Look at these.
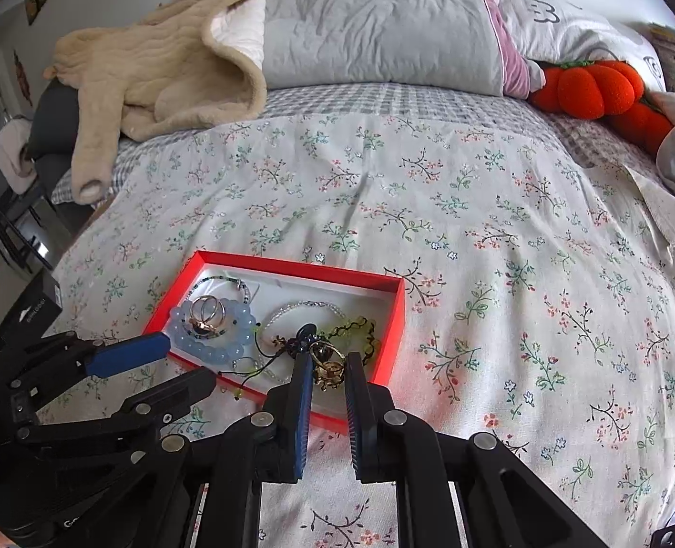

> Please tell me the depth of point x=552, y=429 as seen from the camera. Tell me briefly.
Close to 144mm.
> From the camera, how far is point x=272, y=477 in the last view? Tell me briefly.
Close to 59mm.
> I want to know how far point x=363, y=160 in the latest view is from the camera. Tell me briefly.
About 387mm.
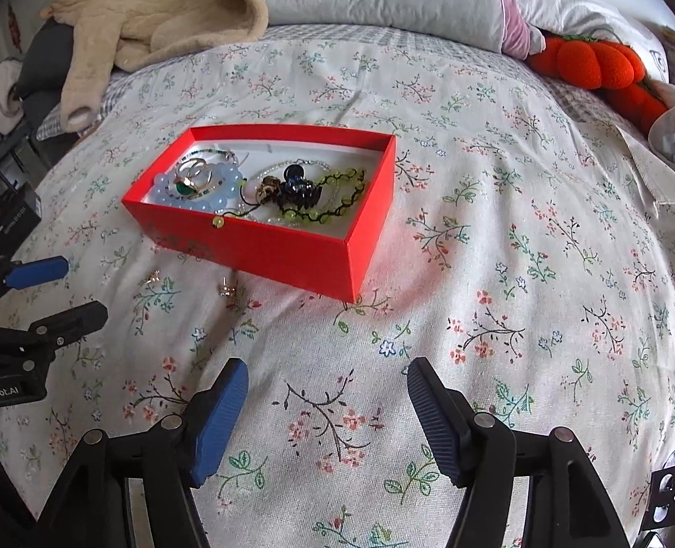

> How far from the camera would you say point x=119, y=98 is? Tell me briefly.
468mm, roughly.
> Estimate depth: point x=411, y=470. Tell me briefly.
Maybe 119mm.
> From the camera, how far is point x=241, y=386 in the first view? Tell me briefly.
Roughly 148mm.
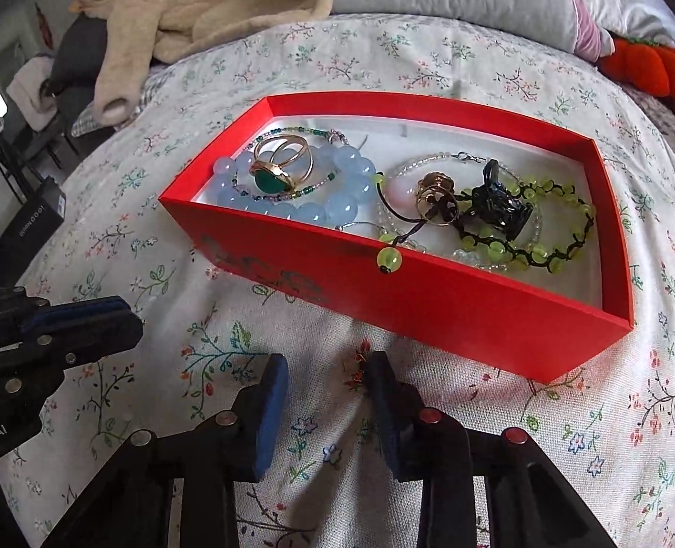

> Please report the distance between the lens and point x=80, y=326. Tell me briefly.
Approximately 80mm.
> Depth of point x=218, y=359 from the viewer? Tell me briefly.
I'd estimate 123mm.
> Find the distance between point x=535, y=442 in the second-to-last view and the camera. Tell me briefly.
It's roughly 61mm from the lens.
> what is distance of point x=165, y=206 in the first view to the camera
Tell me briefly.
Maybe 411mm.
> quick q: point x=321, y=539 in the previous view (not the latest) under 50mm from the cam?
no
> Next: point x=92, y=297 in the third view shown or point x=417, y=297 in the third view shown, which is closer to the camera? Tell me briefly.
That's point x=417, y=297 in the third view shown.
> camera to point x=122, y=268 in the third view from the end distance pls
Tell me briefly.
I'd estimate 321mm.
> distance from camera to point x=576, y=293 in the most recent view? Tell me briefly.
The depth is 66mm.
